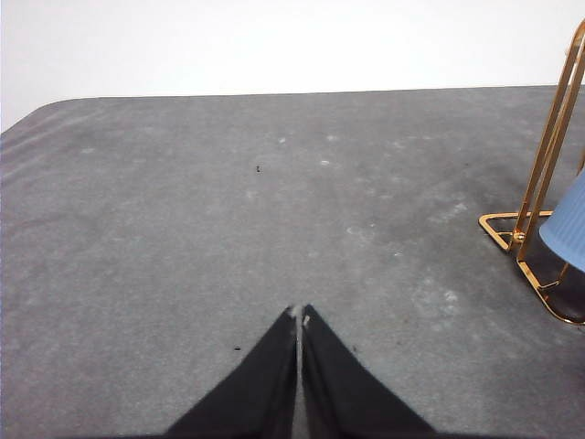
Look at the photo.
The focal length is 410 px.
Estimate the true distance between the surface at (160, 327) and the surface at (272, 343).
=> Close to 0.199 metres.
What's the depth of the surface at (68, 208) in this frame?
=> It's about 0.402 metres away.
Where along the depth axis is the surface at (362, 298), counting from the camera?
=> Around 0.294 metres.
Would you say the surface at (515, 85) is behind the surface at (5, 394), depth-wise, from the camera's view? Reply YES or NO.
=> YES
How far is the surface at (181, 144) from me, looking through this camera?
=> It's about 0.523 metres away.
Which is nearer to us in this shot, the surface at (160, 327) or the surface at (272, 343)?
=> Pretty sure it's the surface at (272, 343).
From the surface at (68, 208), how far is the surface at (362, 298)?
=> ~0.296 metres
